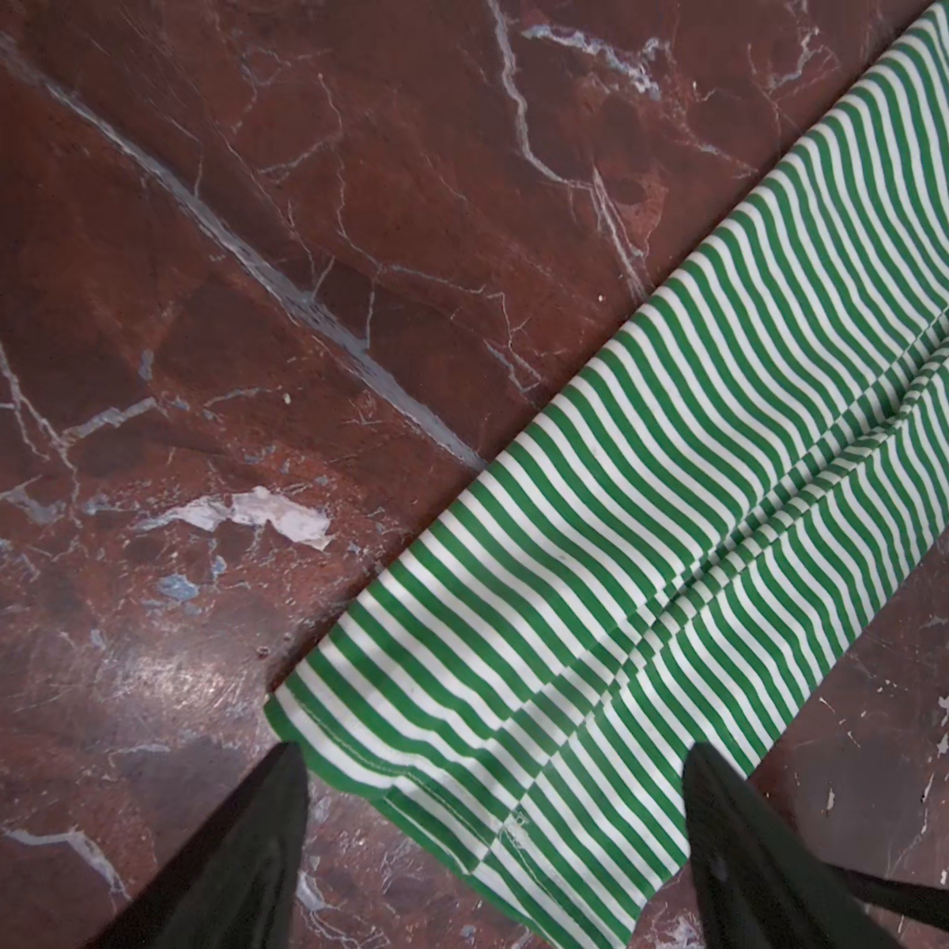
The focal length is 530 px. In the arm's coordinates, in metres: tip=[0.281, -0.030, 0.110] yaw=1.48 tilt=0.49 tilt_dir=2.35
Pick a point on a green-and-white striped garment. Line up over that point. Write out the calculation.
Green-and-white striped garment: at (627, 604)
Going straight down, the gripper lands at: (407, 605)
Gap right in the image ≈ 0.081 m
Gap up in the image ≈ -0.007 m
Image right, in the arm's axes = (cos(yaw), sin(yaw)) = (cos(1.48), sin(1.48)) = (0.091, 0.996)
Image up, in the arm's axes = (-sin(yaw), cos(yaw)) = (-0.996, 0.091)
Move = gap right · image right + gap up · image up = 0.081 · (0.091, 0.996) + (-0.007) · (-0.996, 0.091) = (0.014, 0.080) m
Goal = tip + move = (0.281, -0.030) + (0.014, 0.080) = (0.295, 0.050) m
Length of the move = √(0.014² + 0.080²) = 0.081 m
Lined up to begin with (within 0.02 m)? 0.081 ≥ 0.02, so no
